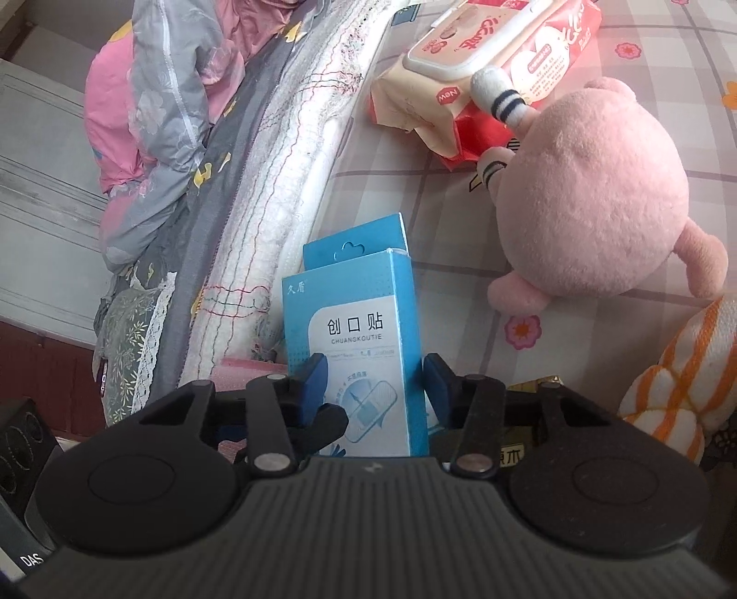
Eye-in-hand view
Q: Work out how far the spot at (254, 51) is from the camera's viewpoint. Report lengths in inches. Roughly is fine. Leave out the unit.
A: 28
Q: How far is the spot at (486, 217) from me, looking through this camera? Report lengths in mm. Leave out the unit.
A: 199
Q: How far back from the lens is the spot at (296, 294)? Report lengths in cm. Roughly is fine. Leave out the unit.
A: 14
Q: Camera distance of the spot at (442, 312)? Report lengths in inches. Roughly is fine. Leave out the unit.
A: 8
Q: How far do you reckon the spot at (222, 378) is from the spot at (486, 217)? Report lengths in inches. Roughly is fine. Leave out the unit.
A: 8
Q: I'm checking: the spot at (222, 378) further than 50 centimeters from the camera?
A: no
